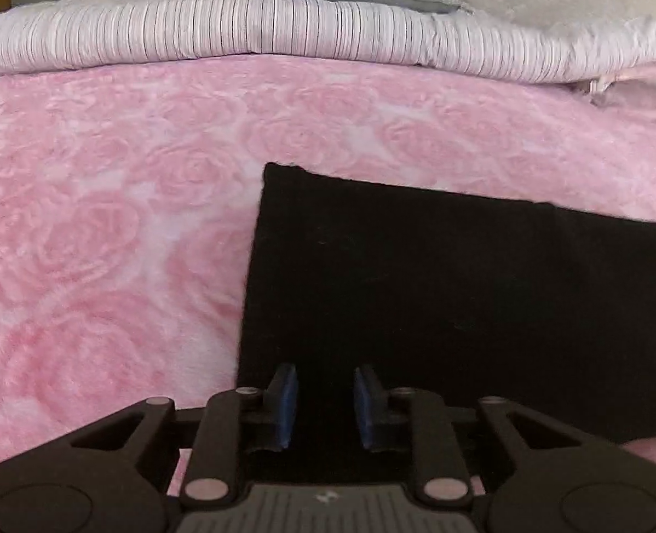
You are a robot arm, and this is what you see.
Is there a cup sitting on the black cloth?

No, there is no cup on the black cloth.

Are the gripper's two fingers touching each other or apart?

The gripper's two fingers are apart, with a gap between them.

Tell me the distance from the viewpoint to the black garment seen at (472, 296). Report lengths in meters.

Approx. 0.225m.

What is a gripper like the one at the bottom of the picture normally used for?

It is normally used for grasping and picking up objects.

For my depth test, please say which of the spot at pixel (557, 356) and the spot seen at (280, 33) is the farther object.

The spot seen at (280, 33).

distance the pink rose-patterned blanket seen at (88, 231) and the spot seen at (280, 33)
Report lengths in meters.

Approx. 0.472m.

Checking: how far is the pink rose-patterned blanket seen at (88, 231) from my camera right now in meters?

Approx. 0.276m.

